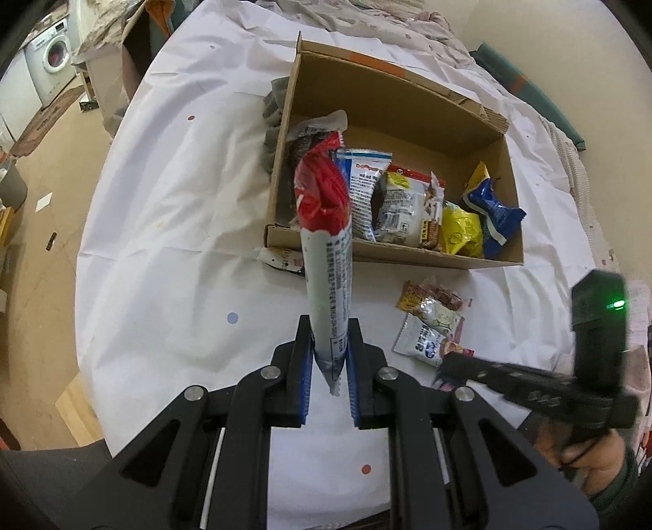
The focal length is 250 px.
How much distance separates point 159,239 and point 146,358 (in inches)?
4.65

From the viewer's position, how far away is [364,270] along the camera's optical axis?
263 mm

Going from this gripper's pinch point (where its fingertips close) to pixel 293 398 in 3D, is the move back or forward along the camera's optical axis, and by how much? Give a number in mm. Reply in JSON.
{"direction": "back", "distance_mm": 60}

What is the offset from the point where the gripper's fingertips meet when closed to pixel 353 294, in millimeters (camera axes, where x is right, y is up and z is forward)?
(26, 2, 119)

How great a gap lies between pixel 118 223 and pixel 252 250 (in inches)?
6.66

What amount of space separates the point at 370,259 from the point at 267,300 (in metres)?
0.11

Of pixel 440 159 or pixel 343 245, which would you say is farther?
pixel 440 159

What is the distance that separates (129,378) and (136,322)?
0.181ft

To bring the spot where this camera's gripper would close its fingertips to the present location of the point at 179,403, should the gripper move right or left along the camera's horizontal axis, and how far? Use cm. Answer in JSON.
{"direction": "left", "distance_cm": 4.6}

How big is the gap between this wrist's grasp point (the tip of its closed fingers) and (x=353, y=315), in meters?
0.12

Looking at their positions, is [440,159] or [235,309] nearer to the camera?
[235,309]

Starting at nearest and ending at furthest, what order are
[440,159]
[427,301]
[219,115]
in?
[427,301] < [219,115] < [440,159]

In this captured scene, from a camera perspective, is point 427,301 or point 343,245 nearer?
point 343,245

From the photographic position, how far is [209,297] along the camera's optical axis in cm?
21.0

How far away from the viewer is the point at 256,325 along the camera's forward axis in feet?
0.70

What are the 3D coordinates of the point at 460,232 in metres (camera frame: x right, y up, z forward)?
(0.146, 0.031, 0.248)

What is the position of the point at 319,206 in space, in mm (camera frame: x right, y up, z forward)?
(-2, 15, 66)

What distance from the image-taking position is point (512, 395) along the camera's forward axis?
0.333ft

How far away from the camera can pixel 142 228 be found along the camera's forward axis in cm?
21.7

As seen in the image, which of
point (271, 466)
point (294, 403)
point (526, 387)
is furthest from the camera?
point (271, 466)

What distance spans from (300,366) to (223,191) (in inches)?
9.22

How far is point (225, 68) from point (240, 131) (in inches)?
7.23

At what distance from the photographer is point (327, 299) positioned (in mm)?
80

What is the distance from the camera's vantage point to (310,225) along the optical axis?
0.07 meters

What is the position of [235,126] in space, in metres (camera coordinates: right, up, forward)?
(-0.127, 0.185, 0.294)

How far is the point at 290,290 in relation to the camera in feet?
0.77

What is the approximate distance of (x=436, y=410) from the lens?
64mm
